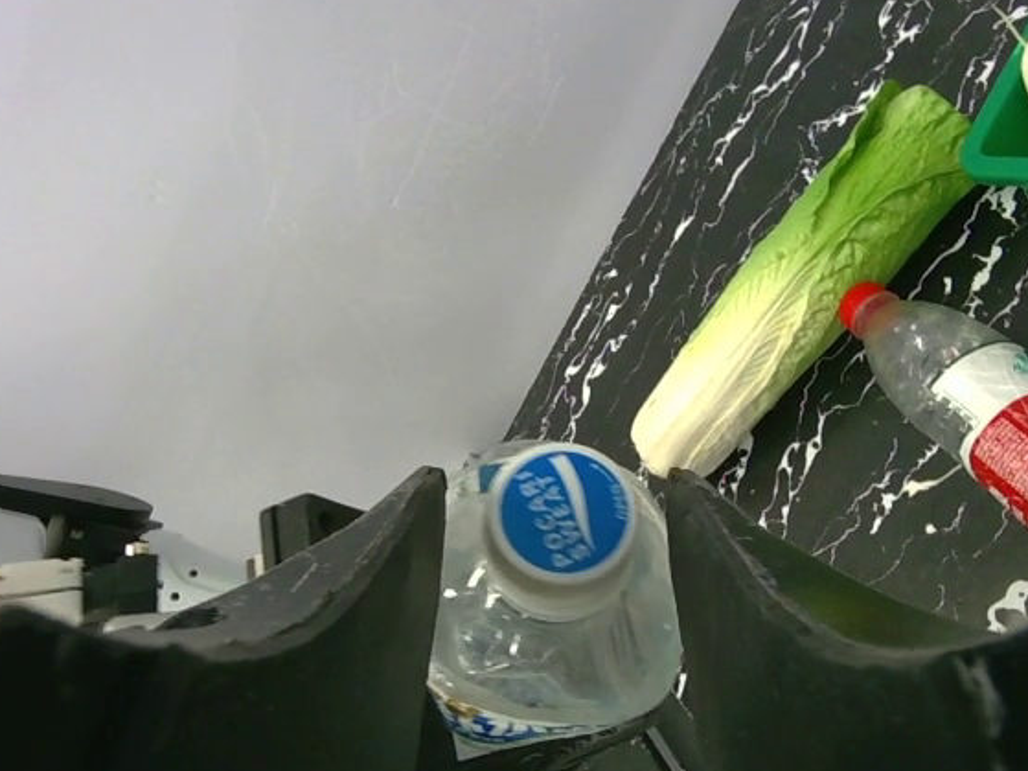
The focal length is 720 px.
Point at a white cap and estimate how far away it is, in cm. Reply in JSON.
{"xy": [563, 510], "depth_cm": 16.2}
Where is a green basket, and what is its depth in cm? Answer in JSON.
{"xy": [1012, 148], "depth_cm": 37.8}
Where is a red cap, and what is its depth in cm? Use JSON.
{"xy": [861, 293], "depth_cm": 43.0}
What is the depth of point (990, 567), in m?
0.364
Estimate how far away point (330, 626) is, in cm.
7.2
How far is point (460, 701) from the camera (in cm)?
17.1
